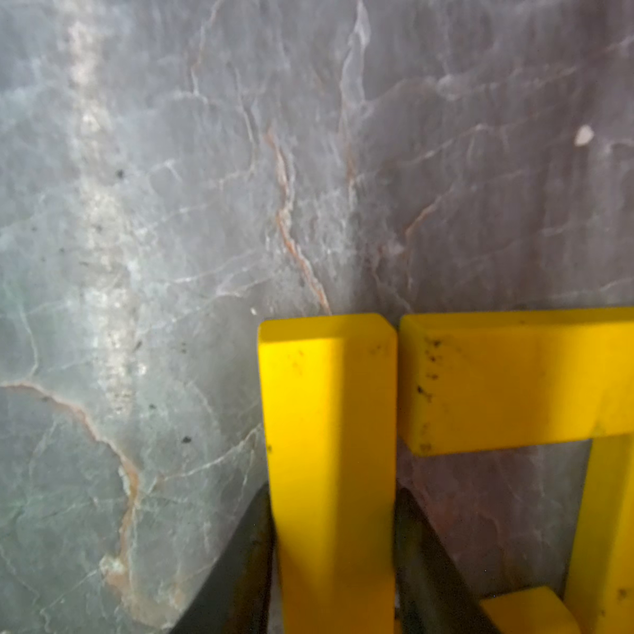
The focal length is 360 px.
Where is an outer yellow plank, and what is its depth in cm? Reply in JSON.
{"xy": [329, 360], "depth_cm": 7.1}
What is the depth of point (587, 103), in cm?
8.9
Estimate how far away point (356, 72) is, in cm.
7.7
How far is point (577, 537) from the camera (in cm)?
11.9
